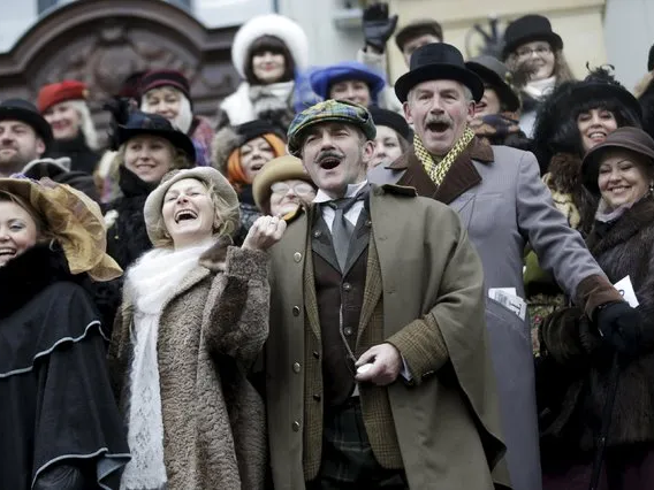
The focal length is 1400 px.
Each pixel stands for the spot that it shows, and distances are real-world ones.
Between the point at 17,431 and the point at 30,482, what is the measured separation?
0.20 metres

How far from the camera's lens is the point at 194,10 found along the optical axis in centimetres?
1149

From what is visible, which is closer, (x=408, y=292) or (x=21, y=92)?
(x=408, y=292)

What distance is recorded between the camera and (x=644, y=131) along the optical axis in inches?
272

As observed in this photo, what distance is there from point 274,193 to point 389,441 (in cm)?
214

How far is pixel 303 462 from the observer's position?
4.95m

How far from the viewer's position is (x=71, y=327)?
519cm

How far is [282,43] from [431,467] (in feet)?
14.5

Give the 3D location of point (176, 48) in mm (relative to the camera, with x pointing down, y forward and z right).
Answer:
(-1554, 11057, -1189)

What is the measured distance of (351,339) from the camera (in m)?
5.03

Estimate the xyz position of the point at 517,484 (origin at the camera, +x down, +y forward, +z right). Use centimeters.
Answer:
(92, 537, 73)

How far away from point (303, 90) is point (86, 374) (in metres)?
3.69

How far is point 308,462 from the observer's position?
16.2 ft

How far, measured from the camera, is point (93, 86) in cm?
1098

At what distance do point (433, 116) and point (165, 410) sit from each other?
1.69 metres

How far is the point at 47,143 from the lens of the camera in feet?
27.3

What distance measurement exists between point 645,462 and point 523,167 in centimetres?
131

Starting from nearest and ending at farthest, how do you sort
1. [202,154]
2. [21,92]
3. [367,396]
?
[367,396] < [202,154] < [21,92]

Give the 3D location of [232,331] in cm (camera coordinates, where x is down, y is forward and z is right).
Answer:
(31, 503, -34)

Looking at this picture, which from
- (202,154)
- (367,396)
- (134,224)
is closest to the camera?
(367,396)

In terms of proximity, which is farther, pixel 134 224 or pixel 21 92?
pixel 21 92

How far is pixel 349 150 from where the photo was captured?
531cm

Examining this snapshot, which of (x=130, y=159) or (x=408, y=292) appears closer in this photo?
(x=408, y=292)
